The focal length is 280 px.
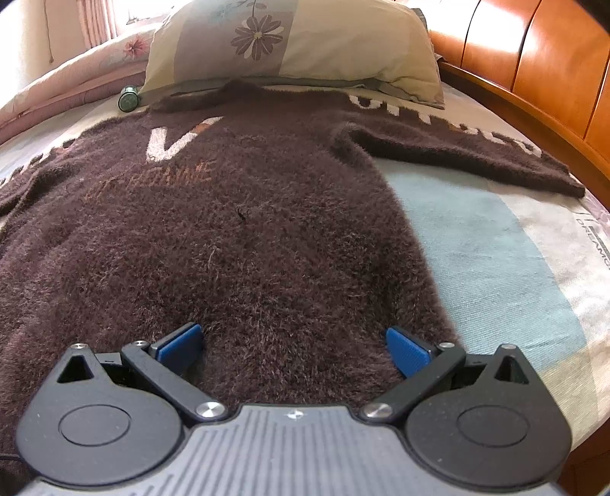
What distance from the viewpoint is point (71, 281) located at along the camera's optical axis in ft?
0.51

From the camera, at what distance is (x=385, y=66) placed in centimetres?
48.8

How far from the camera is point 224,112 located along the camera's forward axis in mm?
351

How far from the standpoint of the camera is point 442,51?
70.6 centimetres

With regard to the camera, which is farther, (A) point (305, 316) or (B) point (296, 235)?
(B) point (296, 235)

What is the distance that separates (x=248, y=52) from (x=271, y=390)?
60.6cm

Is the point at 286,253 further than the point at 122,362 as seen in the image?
Yes

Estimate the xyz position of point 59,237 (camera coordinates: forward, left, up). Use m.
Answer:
(0.190, 0.218, 0.022)

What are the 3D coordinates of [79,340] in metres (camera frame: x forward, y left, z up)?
(0.129, 0.132, -0.047)

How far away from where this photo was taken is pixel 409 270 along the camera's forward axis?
0.529ft

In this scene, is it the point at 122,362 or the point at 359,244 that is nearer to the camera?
the point at 122,362

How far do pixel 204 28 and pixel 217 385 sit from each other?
25.84 inches

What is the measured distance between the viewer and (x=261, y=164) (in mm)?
245

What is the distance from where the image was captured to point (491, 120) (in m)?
0.46

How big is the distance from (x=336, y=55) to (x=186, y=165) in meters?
0.45

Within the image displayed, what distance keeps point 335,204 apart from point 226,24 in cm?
53.8

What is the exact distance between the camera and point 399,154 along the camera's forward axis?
0.28 metres

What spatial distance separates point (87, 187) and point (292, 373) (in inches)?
11.40

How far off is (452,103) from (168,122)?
599mm

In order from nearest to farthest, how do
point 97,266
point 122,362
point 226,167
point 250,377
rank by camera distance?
point 122,362
point 250,377
point 97,266
point 226,167

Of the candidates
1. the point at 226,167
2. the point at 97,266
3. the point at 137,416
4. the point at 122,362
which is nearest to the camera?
the point at 137,416

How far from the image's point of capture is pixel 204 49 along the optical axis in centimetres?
44.9

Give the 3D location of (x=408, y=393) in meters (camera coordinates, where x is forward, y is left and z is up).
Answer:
(0.063, -0.028, -0.034)
